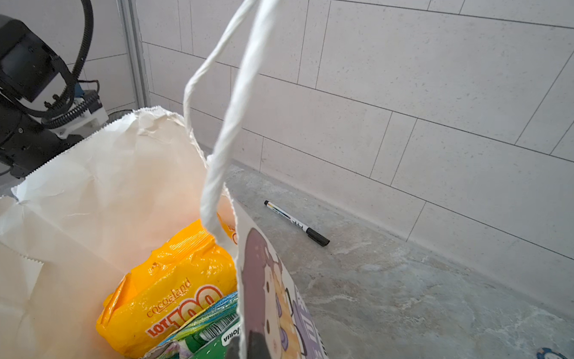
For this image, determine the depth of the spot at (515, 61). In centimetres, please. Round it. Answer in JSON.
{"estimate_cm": 41}
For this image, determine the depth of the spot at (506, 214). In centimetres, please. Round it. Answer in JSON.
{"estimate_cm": 48}
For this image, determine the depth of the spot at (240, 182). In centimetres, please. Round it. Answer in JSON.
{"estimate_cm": 61}
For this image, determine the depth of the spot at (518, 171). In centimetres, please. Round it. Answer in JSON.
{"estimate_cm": 45}
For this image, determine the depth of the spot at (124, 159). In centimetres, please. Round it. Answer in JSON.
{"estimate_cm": 22}
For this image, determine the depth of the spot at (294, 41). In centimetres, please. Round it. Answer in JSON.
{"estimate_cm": 53}
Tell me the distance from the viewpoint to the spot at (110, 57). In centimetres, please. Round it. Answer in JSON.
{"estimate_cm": 68}
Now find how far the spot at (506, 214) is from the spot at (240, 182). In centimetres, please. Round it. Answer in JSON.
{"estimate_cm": 45}
